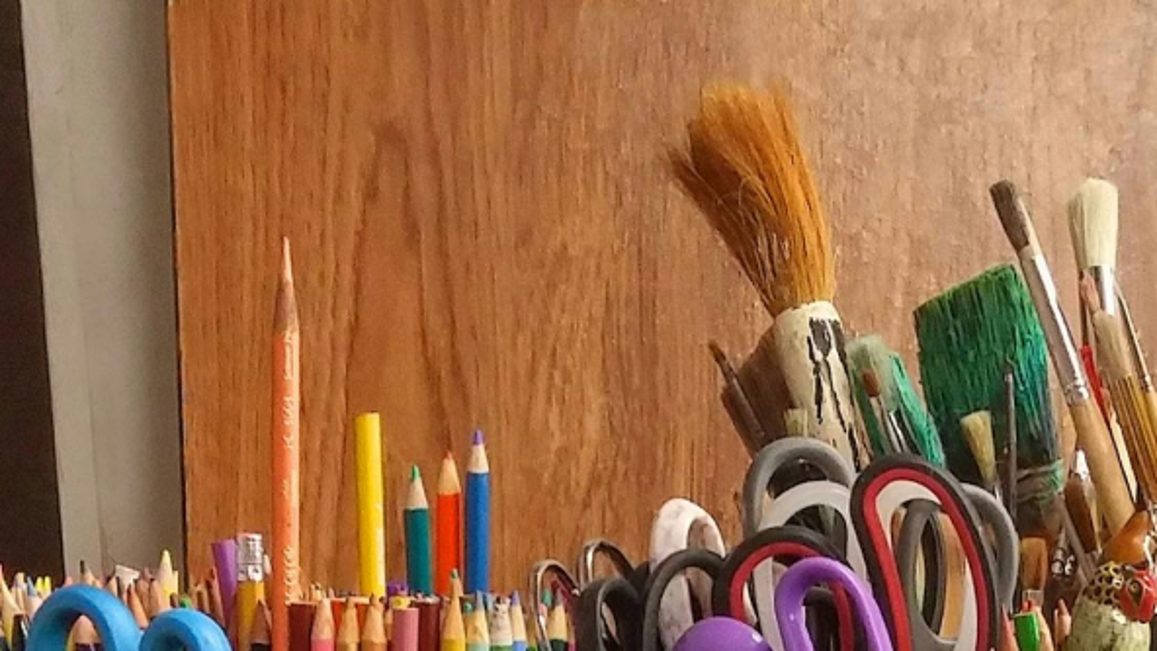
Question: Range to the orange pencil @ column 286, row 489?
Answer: about 603 millimetres

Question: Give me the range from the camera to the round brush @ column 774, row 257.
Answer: about 684 millimetres

